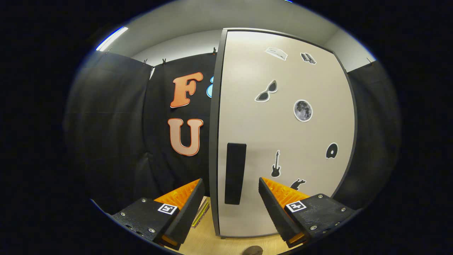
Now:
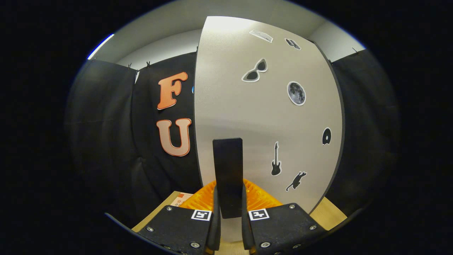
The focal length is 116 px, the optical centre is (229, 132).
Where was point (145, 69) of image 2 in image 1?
[160, 66]
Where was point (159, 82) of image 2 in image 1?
[174, 80]
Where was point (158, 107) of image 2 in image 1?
[171, 105]
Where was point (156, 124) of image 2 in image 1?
[167, 122]
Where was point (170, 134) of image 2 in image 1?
[180, 132]
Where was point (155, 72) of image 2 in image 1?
[171, 69]
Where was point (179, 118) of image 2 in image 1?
[192, 118]
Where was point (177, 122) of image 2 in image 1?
[188, 121]
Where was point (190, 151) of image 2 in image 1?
[199, 151]
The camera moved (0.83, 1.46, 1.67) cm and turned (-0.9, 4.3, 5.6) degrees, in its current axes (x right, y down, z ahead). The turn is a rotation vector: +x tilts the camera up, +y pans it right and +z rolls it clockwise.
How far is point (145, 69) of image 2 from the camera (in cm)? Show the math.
Same point in image 1: (160, 66)
Lens distortion: too large to triangulate
Depth by eye ~ 70.8 cm
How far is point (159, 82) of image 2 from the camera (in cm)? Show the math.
Same point in image 1: (174, 80)
Lens distortion: too large to triangulate
Depth by eye ~ 71.0 cm
